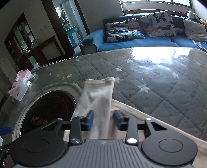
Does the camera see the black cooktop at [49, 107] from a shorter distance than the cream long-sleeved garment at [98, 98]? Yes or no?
No.
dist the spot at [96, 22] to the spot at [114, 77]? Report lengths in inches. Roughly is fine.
Looks like 71 in.
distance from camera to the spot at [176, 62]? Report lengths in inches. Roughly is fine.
Roughly 8 in.
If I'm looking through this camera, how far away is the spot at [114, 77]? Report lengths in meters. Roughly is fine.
Depth: 0.24 m.
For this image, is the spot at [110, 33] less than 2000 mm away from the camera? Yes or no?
Yes.
